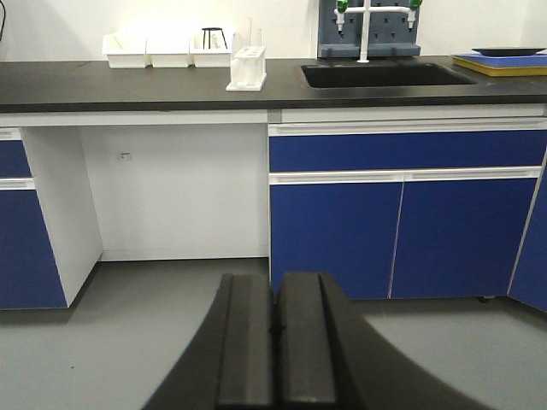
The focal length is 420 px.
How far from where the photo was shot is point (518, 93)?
111.6cm

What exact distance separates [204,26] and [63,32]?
0.568 metres

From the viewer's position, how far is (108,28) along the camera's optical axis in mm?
1713

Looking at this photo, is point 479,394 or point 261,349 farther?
point 479,394

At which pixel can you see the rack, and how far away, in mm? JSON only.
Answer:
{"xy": [246, 69], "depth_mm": 1190}

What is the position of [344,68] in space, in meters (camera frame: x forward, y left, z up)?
(1.570, -0.262, 0.454)

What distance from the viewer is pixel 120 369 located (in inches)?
49.44

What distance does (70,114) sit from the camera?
3.631 ft

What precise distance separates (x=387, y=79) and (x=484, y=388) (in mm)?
1056

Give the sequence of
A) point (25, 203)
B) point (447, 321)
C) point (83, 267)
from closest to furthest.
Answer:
1. point (25, 203)
2. point (447, 321)
3. point (83, 267)

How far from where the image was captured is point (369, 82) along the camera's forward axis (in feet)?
5.218

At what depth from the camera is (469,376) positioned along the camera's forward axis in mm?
1175

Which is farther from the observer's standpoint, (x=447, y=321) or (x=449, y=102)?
(x=447, y=321)

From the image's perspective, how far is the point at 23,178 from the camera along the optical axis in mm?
1199

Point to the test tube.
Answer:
(249, 32)

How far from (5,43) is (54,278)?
1.042 meters

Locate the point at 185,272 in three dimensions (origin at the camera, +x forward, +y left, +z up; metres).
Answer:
(1.686, 0.351, -0.327)

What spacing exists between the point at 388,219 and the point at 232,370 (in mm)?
1241

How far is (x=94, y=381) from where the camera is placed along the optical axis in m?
1.219
